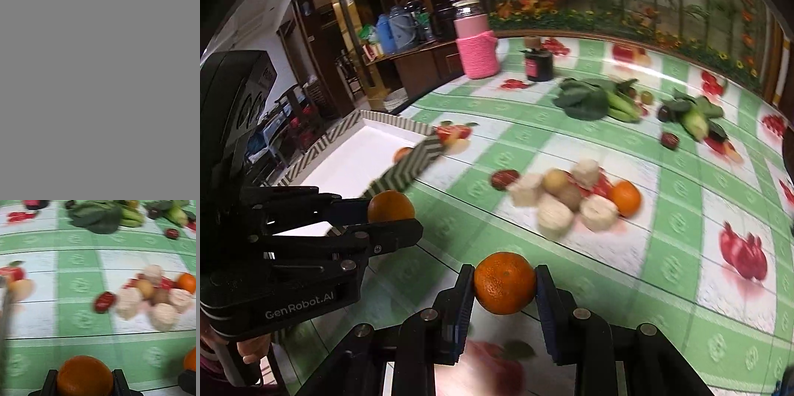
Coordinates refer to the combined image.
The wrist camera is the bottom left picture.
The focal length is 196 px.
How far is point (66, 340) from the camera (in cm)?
19.1
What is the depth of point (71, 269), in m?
0.245
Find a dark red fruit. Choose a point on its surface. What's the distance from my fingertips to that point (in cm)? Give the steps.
Where the fingertips would meet: pixel (84, 375), depth ~ 13.1 cm
Dark red fruit: pixel (105, 302), depth ~ 20.0 cm
Forward = object depth - fingertip depth = 20.0 - 13.1 = 6.9 cm
Right of the fingertips ~ 2.0 cm
Down from the fingertips ~ -5.8 cm
Total distance = sqrt(forward**2 + right**2 + down**2) = sqrt(6.9**2 + 2.0**2 + (-5.8)**2) = 9.2 cm
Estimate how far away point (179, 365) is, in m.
0.179
